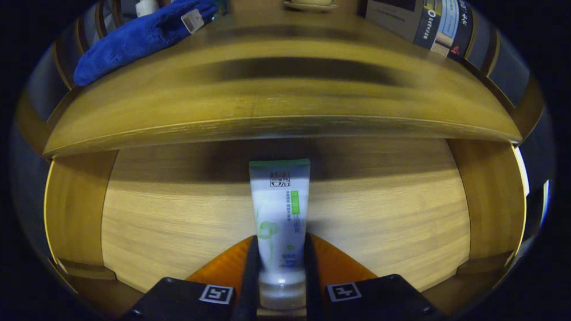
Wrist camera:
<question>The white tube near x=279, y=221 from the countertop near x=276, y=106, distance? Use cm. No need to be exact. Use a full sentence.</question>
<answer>From the white tube near x=279, y=221 to the countertop near x=276, y=106 it is 9cm.</answer>
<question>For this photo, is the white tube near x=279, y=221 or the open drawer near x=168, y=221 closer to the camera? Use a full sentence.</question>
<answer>Depth-wise, of the white tube near x=279, y=221 and the open drawer near x=168, y=221, the nearer is the white tube.</answer>
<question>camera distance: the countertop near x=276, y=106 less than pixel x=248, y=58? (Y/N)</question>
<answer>Y.</answer>
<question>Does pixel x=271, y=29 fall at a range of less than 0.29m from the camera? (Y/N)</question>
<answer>Y.</answer>
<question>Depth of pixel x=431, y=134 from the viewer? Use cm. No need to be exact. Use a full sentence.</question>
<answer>The camera sees pixel x=431, y=134 at a depth of 7cm.</answer>
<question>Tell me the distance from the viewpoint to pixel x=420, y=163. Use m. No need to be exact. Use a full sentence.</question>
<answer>The range from the camera to pixel x=420, y=163 is 0.20m.</answer>
